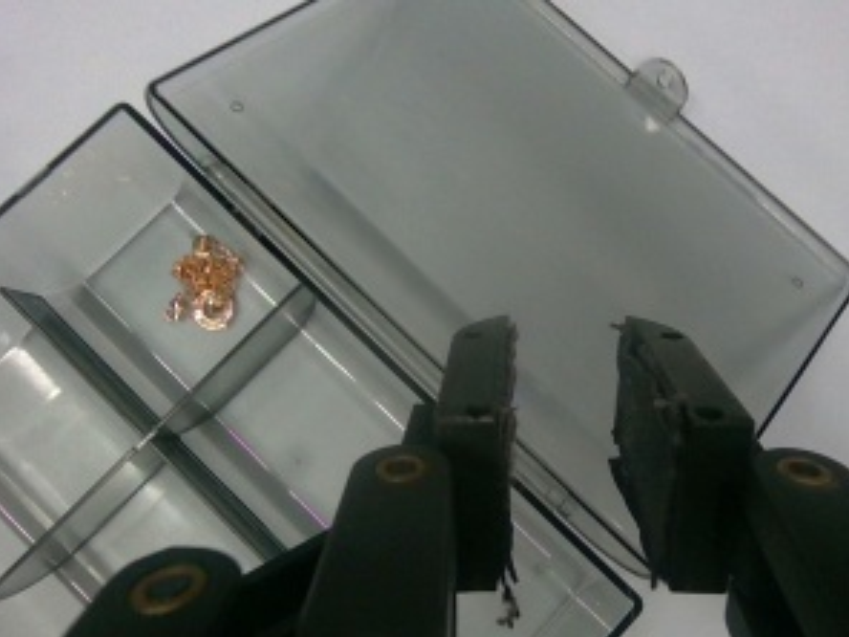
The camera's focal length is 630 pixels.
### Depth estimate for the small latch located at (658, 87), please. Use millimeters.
It's about 214 millimeters away.

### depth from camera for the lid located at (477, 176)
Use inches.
Around 8 inches.

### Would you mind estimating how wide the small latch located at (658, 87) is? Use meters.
Around 0.02 meters across.

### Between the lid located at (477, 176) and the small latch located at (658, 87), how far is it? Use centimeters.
approx 7 centimeters

